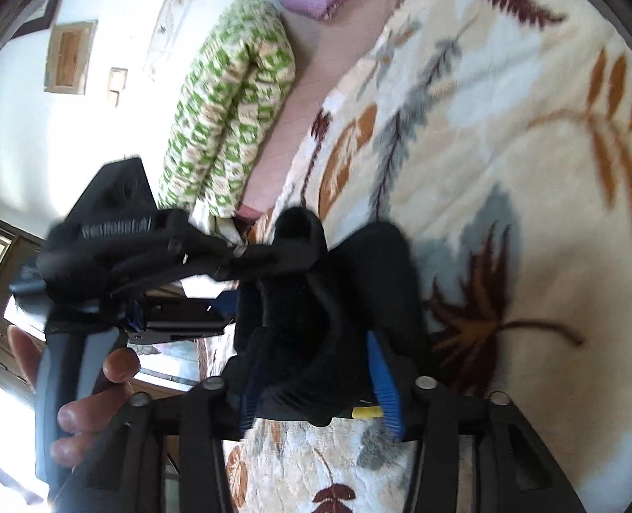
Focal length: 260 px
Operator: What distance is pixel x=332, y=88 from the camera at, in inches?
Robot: 16.8 in
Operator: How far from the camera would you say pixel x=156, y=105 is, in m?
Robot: 0.651 m
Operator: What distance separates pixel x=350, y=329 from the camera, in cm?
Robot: 12.3 cm
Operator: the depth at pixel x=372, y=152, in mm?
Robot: 245 mm
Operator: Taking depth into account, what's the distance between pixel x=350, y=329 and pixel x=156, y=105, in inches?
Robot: 37.1 in
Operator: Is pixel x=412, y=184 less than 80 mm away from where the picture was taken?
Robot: no
